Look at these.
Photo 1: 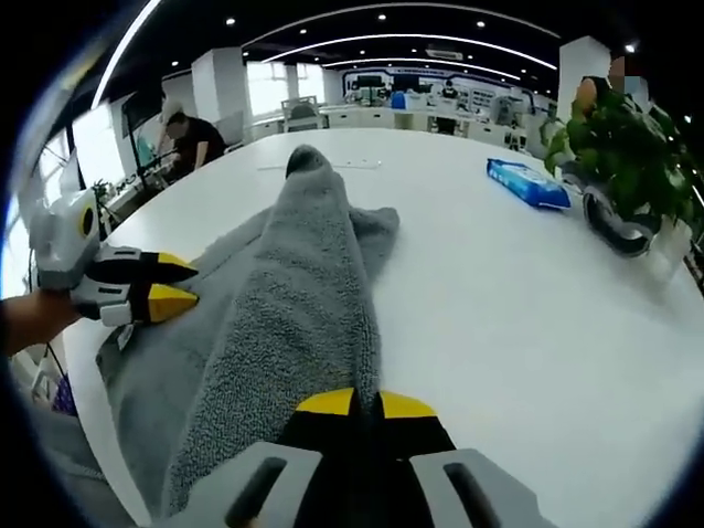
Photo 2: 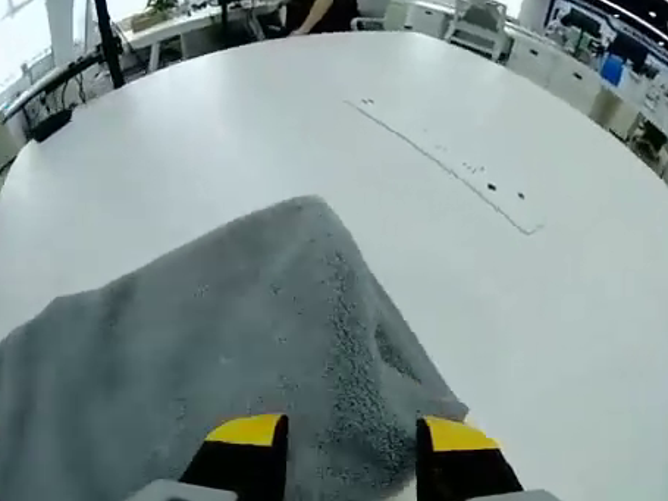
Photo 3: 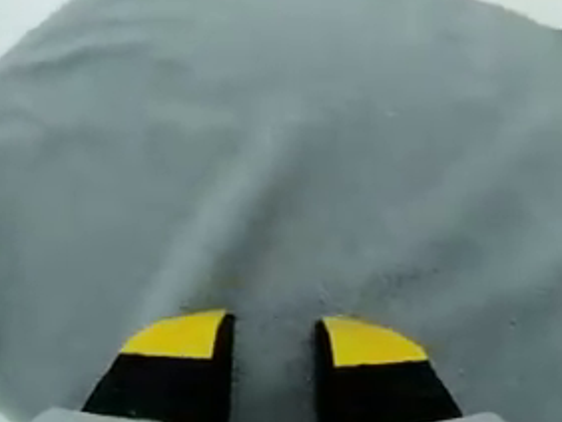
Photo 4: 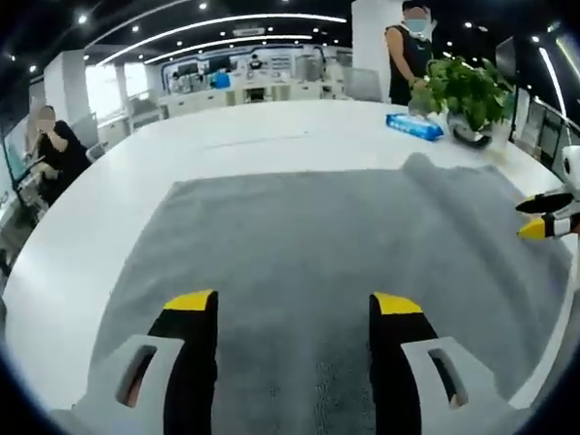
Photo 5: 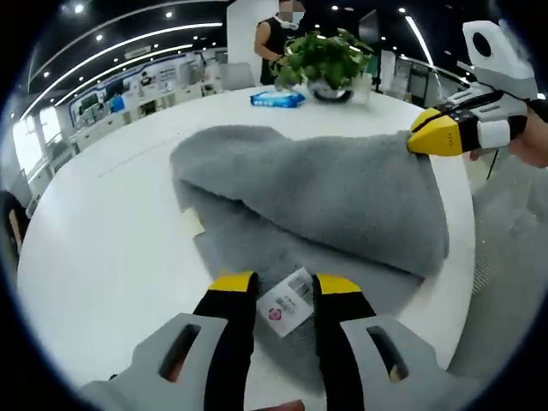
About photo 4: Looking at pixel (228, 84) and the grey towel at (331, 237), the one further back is pixel (228, 84).
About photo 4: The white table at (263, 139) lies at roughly 404 mm from the camera.
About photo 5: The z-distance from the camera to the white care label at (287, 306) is 106 mm.
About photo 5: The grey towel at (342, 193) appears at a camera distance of 130 mm.
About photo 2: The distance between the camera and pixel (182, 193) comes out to 244 mm.
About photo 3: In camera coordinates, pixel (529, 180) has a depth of 171 mm.
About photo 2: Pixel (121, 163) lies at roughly 282 mm from the camera.
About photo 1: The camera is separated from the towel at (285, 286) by 133 mm.
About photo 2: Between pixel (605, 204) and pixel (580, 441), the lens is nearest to pixel (580, 441).
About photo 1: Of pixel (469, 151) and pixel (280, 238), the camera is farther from pixel (469, 151).
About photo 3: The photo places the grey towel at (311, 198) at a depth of 160 mm.
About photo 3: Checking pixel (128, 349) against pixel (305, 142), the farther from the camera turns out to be pixel (305, 142).
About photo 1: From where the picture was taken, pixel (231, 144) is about 1812 mm away.
